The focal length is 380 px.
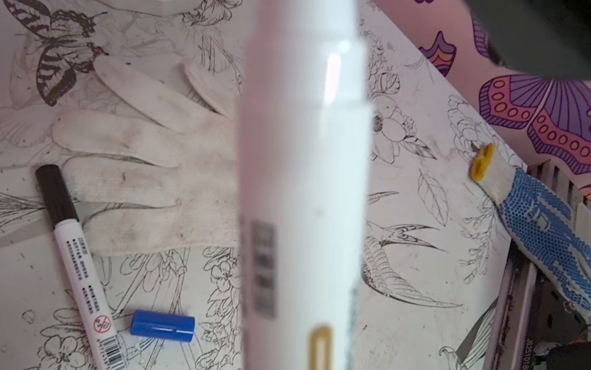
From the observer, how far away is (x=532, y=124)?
0.535m

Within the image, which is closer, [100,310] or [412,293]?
[100,310]

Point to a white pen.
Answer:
(302, 211)

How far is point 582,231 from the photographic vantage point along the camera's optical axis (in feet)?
1.640

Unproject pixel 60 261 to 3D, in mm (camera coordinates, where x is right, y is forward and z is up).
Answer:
(-132, 211, -41)

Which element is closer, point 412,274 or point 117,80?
point 117,80

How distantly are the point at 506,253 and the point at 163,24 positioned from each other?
397 millimetres

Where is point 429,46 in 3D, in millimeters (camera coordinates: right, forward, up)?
(181, 538, 175)

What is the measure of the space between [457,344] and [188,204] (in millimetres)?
252

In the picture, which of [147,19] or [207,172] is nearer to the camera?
[207,172]

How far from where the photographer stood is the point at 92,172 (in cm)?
23.5

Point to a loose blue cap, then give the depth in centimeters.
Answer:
(161, 326), 21.0 centimeters

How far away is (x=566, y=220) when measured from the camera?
487mm

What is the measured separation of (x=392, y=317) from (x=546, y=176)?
1.206 feet

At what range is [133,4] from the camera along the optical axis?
30.4 centimetres

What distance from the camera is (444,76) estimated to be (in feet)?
1.805

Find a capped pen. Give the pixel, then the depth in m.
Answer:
[86, 294], 0.198 m

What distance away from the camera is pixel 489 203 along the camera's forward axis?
17.15 inches

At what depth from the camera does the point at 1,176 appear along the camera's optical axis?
0.215m

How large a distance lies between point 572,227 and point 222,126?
0.469 metres
